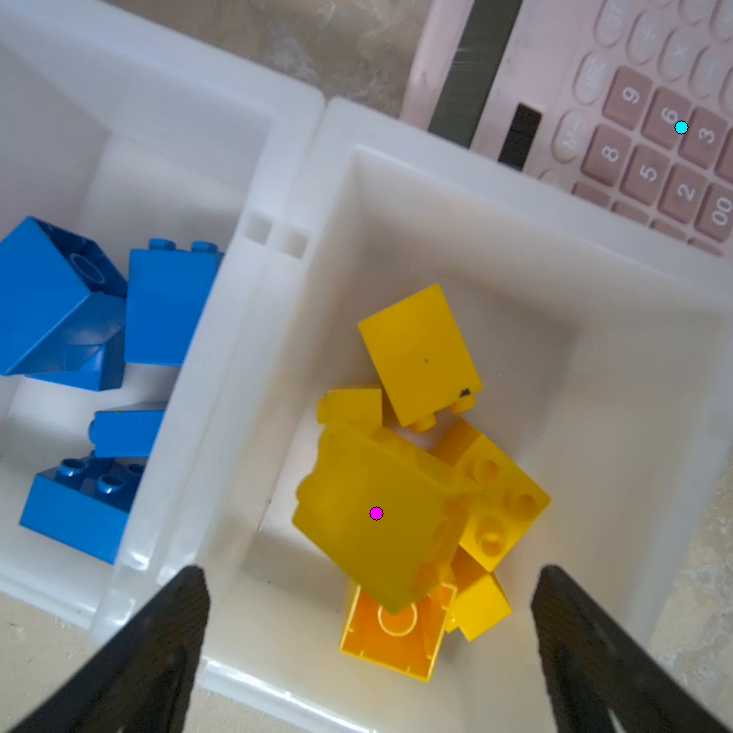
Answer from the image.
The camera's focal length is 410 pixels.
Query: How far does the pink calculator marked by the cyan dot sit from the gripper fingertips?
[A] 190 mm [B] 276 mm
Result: A
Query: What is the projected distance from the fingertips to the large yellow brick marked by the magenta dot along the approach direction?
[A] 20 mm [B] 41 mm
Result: A
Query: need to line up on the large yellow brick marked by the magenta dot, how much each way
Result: right by 2 mm, then up by 4 mm
